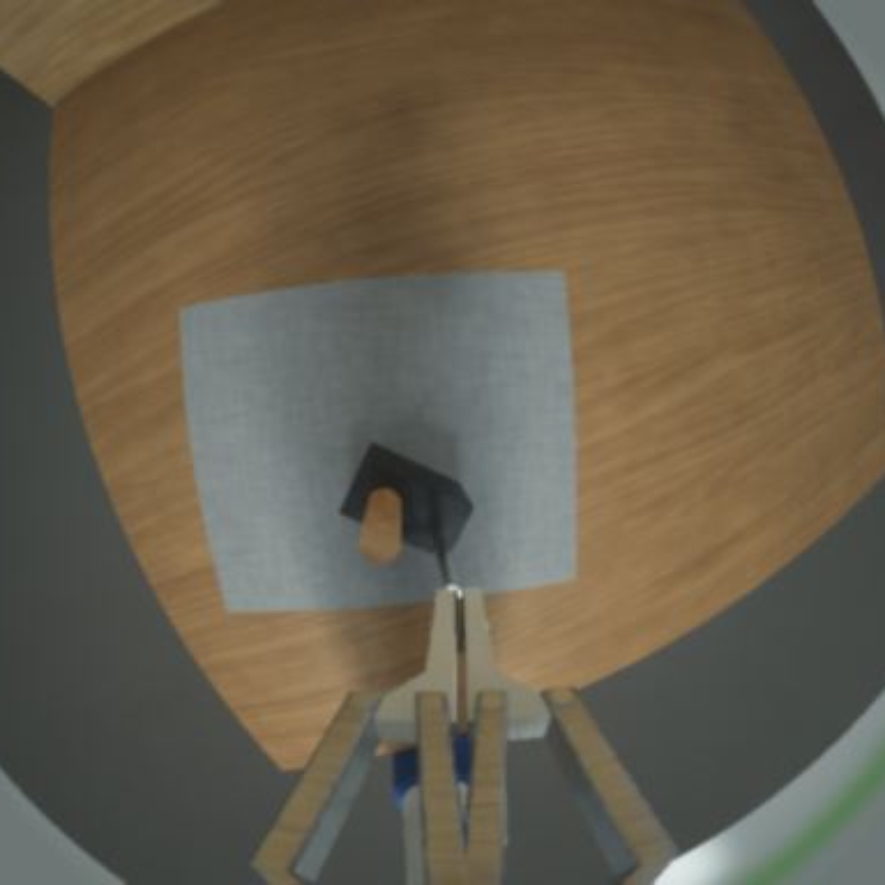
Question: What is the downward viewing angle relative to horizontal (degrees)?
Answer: 80°.

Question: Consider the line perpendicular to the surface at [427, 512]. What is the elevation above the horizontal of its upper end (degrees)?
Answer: 90°.

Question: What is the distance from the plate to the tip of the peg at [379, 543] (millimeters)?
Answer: 58 mm.

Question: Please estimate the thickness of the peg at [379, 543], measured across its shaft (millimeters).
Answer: 17 mm.

